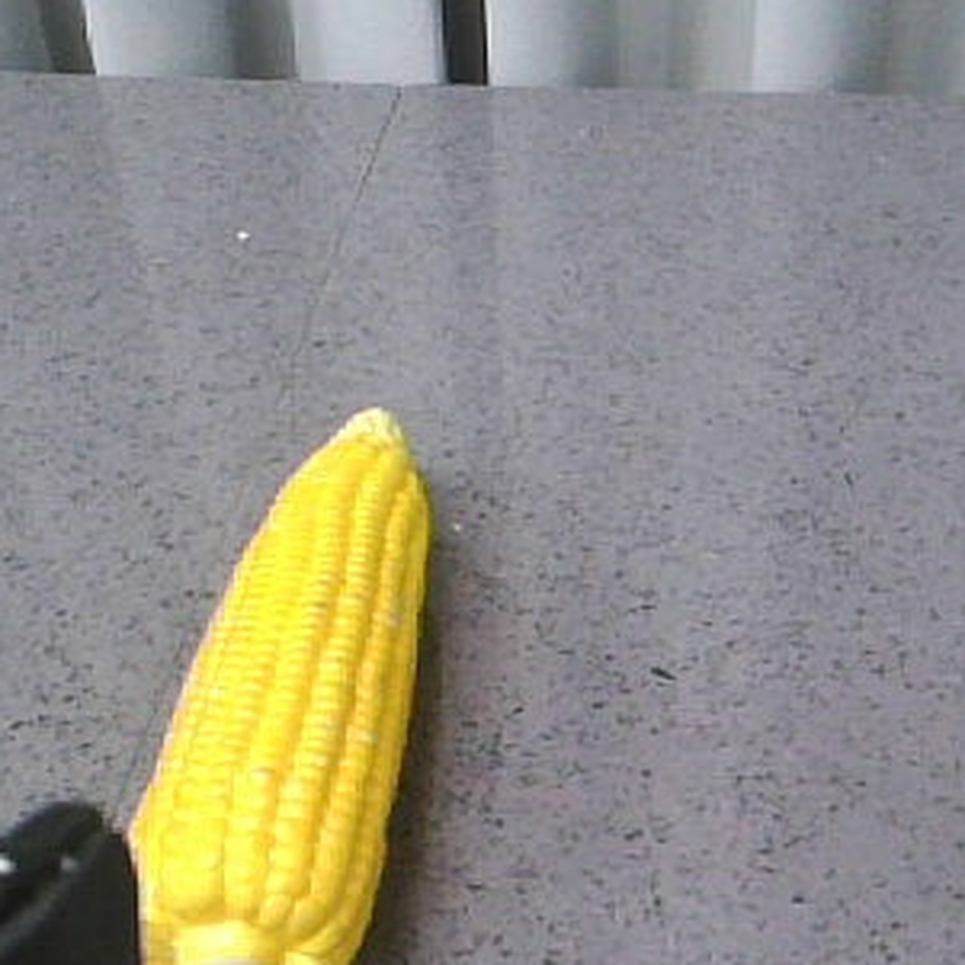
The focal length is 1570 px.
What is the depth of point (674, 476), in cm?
46.0
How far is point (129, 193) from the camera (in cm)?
59.7
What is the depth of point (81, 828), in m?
0.107
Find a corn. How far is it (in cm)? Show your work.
Location: (267, 799)
Opposite edges: (183, 693), (404, 734)
Size in the image = √((404 − 183)² + (734 − 693)²) = 225 px
Real size ≈ 4.7 cm
Distance = focal length × real size ÷ size in the image = 1570 × 4.7 ÷ 225 = 32.8 cm
